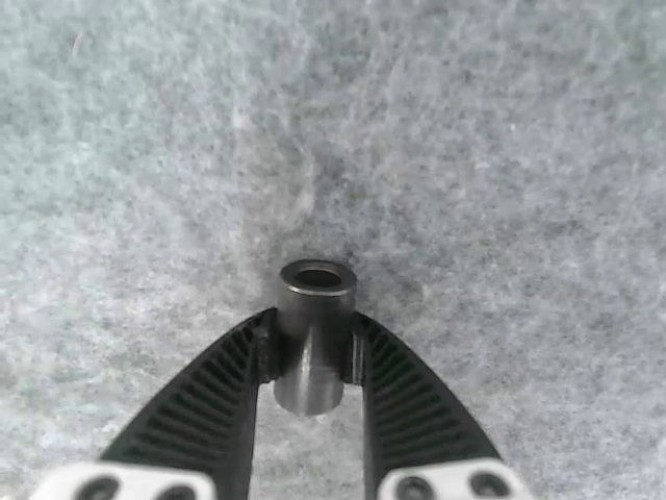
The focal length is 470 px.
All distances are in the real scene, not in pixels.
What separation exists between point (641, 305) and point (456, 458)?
77 mm

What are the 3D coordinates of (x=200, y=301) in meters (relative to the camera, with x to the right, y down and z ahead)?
(-0.035, 0.015, 0.128)

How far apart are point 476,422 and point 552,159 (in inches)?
2.44

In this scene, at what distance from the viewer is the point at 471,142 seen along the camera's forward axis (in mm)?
109

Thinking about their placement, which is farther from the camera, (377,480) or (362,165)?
(362,165)

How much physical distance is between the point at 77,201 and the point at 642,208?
0.456 feet

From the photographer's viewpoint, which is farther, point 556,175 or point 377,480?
point 556,175

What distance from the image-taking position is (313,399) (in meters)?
0.118

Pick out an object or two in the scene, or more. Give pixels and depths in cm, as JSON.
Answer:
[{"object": "dark grey sleeve", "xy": [313, 349], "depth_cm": 11.2}, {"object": "grey desk", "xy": [500, 156], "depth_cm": 11.0}]

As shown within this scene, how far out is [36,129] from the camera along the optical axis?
0.112 metres

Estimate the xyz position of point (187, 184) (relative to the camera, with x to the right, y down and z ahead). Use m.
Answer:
(-0.035, -0.015, 0.116)

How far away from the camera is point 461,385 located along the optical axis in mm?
135

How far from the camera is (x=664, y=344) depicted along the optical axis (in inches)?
5.06

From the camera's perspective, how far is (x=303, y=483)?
15.3 cm

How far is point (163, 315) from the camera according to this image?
131 millimetres

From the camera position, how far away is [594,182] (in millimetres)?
111

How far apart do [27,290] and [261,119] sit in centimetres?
8.2

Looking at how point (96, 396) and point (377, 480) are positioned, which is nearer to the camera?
point (377, 480)
